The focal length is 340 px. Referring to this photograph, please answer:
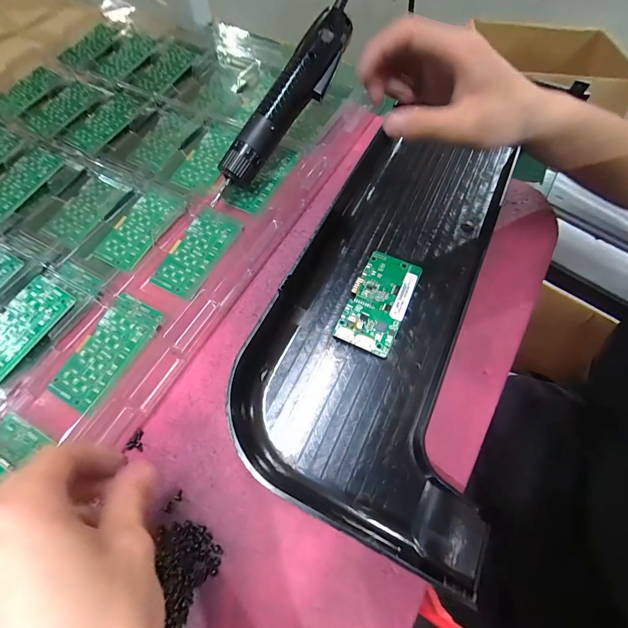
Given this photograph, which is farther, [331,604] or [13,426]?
[13,426]

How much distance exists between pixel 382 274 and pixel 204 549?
0.806 feet

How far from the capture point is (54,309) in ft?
0.91

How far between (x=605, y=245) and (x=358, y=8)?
2.254ft

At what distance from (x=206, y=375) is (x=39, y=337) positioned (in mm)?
136

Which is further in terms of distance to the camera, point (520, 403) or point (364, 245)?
point (520, 403)

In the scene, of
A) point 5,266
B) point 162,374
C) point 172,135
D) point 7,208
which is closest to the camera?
point 162,374

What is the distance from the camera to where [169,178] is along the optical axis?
0.37 m

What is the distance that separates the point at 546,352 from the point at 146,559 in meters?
0.67

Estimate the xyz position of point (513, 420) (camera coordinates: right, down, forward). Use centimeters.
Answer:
(23.2, 12.3, 39.3)

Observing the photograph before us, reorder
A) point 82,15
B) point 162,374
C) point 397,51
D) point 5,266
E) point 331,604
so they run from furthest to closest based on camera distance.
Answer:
point 82,15, point 5,266, point 162,374, point 397,51, point 331,604

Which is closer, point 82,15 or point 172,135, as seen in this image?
point 172,135

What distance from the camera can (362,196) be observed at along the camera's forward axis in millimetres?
349

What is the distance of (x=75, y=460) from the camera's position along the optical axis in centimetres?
16.1

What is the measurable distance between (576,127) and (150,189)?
1.255 feet

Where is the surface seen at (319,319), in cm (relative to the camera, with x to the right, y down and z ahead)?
(0.5, 0.5, 29.0)

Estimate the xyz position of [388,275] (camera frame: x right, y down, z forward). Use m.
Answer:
(0.067, -0.035, 0.305)

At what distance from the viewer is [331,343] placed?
28.0 centimetres

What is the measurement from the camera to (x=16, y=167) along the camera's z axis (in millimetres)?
360

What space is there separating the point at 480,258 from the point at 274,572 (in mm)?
301

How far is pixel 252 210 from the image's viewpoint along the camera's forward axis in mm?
350

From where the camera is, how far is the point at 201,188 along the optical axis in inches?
14.17

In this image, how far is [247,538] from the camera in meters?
0.22
